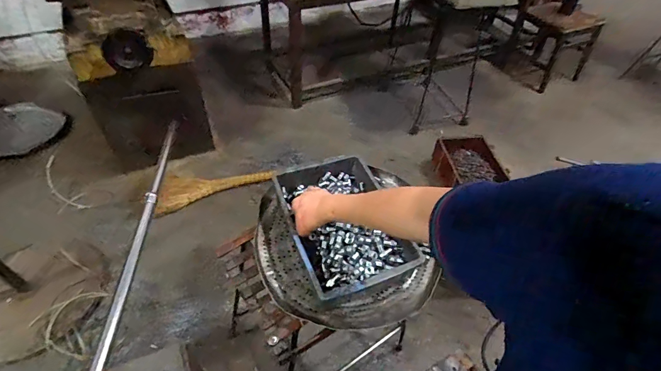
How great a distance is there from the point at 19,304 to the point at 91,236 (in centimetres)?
32.8

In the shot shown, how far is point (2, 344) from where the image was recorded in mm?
1162

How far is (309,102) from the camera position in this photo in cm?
234.0

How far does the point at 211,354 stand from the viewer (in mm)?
1256

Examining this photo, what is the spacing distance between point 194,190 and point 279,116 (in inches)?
25.04

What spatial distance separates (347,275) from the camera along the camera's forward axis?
63.4cm

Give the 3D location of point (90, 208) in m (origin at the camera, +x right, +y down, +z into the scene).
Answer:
(-1.037, 0.099, 1.568)

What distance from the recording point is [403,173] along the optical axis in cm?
187.0

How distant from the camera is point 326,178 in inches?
31.40

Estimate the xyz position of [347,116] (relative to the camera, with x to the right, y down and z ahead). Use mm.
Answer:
(103, -409, 2155)

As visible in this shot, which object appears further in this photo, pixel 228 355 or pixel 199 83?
pixel 199 83

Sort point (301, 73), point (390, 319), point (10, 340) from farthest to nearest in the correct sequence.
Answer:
1. point (301, 73)
2. point (10, 340)
3. point (390, 319)

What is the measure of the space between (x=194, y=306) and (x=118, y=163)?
1.00 meters

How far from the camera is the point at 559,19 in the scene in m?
2.11

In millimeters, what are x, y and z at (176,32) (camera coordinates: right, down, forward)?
(-628, -626, 1482)

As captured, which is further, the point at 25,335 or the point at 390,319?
the point at 25,335

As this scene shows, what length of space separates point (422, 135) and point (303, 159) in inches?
29.26

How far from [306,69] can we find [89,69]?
1.22 m

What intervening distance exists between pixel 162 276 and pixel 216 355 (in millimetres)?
373

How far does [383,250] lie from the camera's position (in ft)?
2.25

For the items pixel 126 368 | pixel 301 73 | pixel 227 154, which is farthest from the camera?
pixel 301 73

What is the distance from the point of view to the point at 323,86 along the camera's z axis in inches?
88.62
